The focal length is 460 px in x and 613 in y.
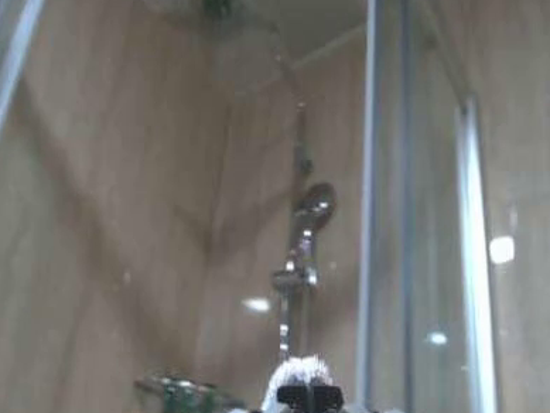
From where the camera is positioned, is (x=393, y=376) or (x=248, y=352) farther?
(x=248, y=352)

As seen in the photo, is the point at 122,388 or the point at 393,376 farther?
the point at 122,388

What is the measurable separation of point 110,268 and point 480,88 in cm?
104.0

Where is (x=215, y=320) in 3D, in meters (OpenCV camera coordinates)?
(-0.191, 0.275, 1.459)

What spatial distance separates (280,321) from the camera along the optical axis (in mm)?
1289

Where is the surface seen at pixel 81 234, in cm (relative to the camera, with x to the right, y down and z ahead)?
(-50.6, 5.5, 120.4)

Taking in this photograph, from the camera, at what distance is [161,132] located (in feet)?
4.93

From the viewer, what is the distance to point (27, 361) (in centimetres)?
102.6

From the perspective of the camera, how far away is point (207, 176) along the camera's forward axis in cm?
163.7

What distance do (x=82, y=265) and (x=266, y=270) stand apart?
0.52 meters

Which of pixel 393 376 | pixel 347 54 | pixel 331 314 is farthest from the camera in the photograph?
pixel 347 54

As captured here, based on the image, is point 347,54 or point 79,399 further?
point 347,54

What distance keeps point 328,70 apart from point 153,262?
2.397ft

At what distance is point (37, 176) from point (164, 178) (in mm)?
409

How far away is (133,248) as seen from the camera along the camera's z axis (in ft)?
4.37

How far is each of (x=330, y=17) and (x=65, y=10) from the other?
77.7 centimetres

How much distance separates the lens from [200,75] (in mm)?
1701

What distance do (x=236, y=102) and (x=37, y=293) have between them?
94.1 cm

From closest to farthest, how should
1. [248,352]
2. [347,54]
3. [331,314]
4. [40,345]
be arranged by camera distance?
[40,345], [331,314], [248,352], [347,54]

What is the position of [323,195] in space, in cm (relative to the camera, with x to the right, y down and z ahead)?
(13.9, -2.1, 134.5)

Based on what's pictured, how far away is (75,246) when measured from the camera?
118.4cm

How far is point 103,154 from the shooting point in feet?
4.30

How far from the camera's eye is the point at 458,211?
1.01 metres
